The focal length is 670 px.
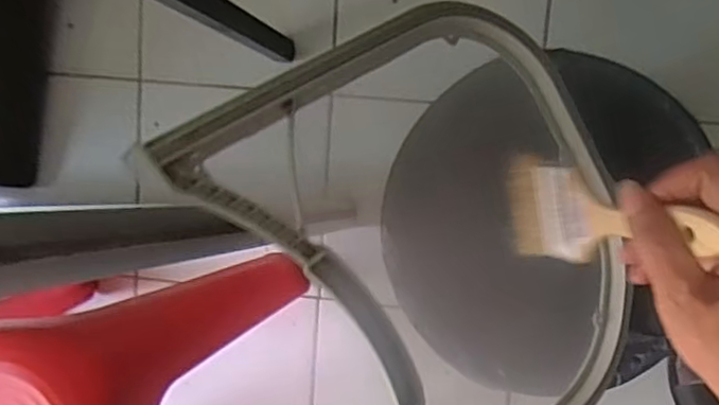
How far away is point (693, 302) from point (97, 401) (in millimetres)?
548

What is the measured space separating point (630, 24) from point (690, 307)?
72.6 centimetres

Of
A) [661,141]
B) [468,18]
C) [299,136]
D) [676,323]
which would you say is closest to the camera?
[676,323]

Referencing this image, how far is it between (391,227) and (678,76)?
50.6 cm

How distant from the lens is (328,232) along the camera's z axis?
1.013m

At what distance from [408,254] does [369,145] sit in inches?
15.80

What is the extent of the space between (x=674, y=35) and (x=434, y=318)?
1.783ft

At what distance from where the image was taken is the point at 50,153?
119.8cm

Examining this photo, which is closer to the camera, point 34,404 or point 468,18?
point 468,18

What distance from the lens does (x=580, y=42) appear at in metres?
0.922

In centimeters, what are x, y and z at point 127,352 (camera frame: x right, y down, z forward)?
(-21.7, 14.7, 66.9)

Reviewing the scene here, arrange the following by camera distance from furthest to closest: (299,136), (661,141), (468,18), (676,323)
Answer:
(299,136) > (661,141) > (468,18) > (676,323)

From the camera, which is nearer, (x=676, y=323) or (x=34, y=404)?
(x=676, y=323)

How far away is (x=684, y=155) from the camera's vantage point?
0.594 m

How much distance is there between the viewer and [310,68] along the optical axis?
0.424 meters

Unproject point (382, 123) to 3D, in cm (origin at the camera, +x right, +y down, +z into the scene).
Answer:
(4.1, -11.6, 104.2)

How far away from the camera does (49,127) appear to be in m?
1.190

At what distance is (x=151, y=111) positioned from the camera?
44.57 inches

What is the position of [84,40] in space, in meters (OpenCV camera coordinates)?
(-0.418, -0.244, 1.165)

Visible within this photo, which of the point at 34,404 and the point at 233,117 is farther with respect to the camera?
the point at 34,404

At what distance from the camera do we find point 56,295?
1.097 metres

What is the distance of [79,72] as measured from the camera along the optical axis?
3.862 ft

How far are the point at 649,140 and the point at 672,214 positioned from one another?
0.332 m
